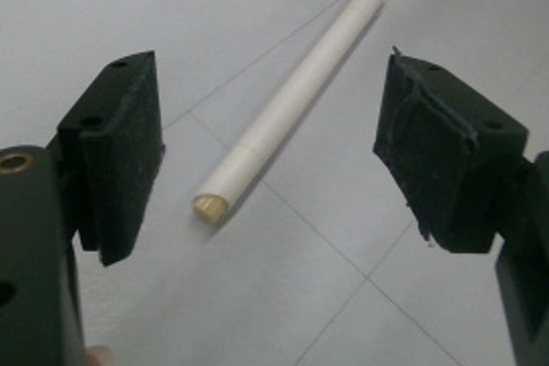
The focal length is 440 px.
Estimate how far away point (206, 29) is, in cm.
20.4
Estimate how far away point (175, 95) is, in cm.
18.3
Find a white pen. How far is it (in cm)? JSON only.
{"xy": [296, 93], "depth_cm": 17.9}
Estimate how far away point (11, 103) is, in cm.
17.6
